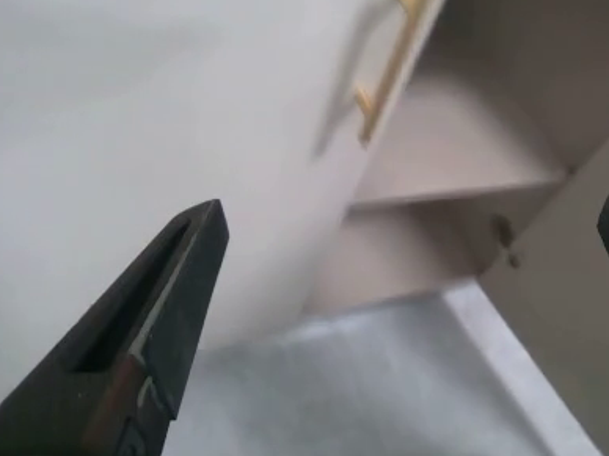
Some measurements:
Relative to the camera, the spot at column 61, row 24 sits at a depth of 27 centimetres.
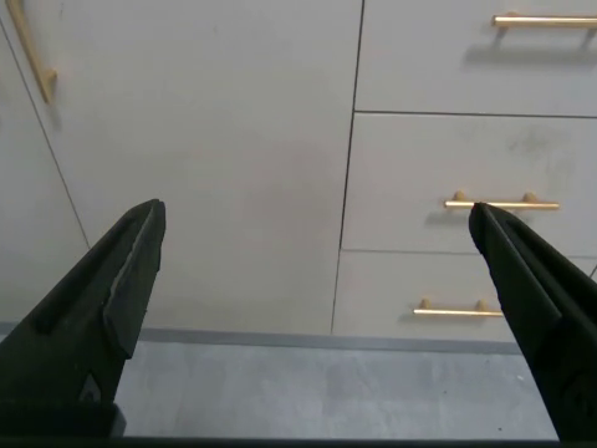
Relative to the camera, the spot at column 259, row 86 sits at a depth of 44 centimetres.
